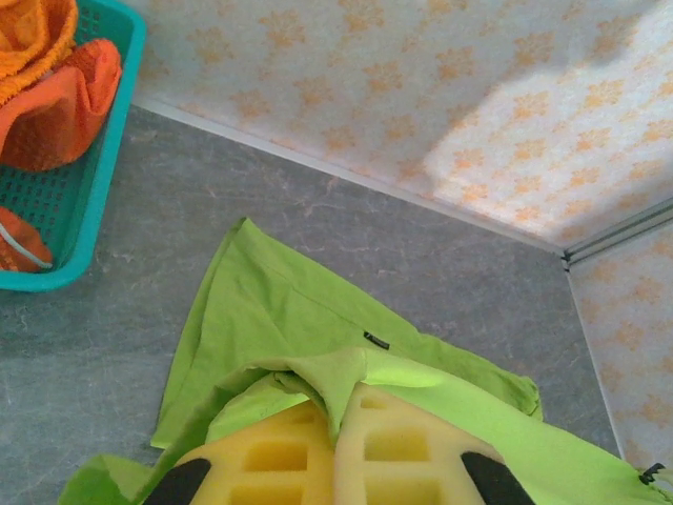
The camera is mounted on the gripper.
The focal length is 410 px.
Between the surface at column 115, row 188 and the surface at column 580, row 228, what's closest to the camera? Answer in a sentence. Comparing the surface at column 115, row 188 with the surface at column 580, row 228, the nearer to the camera is the surface at column 115, row 188.
What's the extra depth of the surface at column 620, row 123 beyond the surface at column 161, row 327 in centimetres? Answer in a sentence. The surface at column 620, row 123 sits deeper in the scene than the surface at column 161, row 327, by 18.5 centimetres.
Could you estimate how far the surface at column 431, row 73 is from the camera in centimetres? Answer in a sentence. The estimated depth of the surface at column 431, row 73 from the camera is 54.5 centimetres.
Which is closer to where the photo was taken from, the surface at column 386, row 318 or the surface at column 437, row 189? Answer in a sentence. Of the surface at column 437, row 189 and the surface at column 386, row 318, the one nearer the lens is the surface at column 386, row 318.
